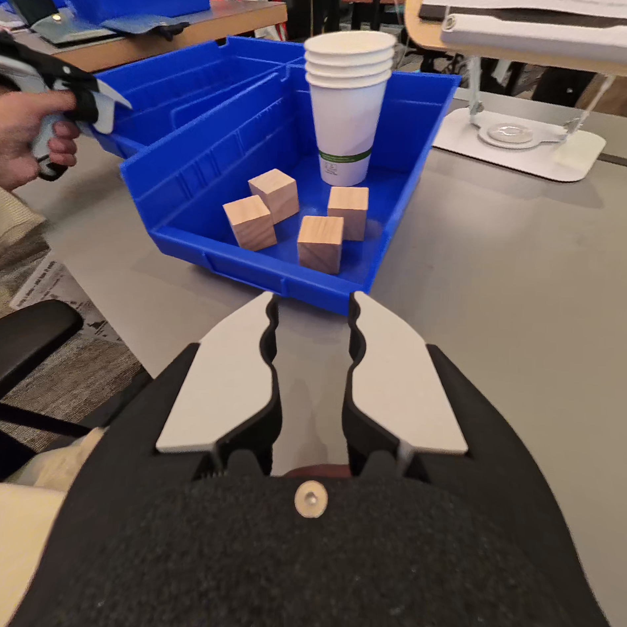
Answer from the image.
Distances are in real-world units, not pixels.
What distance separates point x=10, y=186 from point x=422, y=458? 0.49 m
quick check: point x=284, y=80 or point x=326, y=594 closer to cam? Point x=326, y=594
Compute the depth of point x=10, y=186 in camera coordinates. 0.31 m
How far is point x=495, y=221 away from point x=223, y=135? 0.31 m
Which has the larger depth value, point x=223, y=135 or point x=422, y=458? Point x=223, y=135
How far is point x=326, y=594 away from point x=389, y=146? 0.42 m
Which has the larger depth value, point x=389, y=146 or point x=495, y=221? Point x=389, y=146
